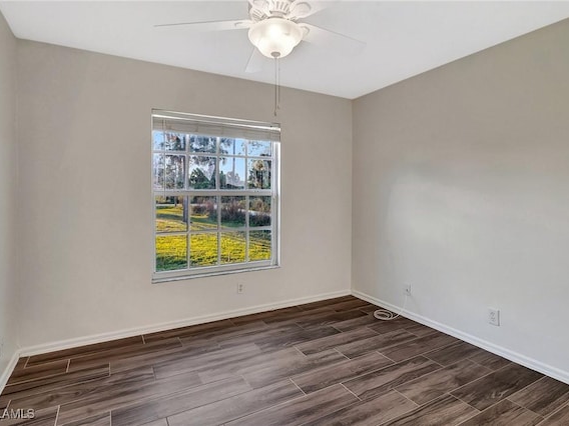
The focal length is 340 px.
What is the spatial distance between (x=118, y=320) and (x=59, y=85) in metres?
1.99

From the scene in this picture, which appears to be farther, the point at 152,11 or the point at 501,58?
the point at 501,58

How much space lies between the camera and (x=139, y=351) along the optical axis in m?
2.73

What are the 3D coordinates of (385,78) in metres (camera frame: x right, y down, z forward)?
(1.01, -1.35, 3.40)

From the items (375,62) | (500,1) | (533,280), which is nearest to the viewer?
(500,1)

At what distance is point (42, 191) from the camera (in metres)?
2.66

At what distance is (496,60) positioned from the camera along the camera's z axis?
2.64 meters

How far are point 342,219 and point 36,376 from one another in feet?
10.4

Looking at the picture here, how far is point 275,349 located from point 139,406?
1096 millimetres

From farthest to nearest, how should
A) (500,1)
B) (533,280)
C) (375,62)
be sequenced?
(375,62) > (533,280) > (500,1)

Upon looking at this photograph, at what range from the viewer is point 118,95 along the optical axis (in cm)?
290

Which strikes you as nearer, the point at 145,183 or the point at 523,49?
the point at 523,49

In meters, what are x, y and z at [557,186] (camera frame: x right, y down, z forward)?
(1.88, -0.18, 2.33)

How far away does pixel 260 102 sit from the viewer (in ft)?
11.7

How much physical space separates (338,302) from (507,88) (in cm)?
265

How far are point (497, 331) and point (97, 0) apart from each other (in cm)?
366

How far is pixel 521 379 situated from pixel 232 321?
7.82 feet

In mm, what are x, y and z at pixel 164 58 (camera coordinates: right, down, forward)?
(-1029, -1332, 2932)

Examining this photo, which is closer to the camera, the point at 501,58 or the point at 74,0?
the point at 74,0

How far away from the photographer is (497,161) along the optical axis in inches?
105

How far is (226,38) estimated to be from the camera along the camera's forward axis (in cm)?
256

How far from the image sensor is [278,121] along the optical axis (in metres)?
3.67

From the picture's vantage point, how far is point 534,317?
2.46m
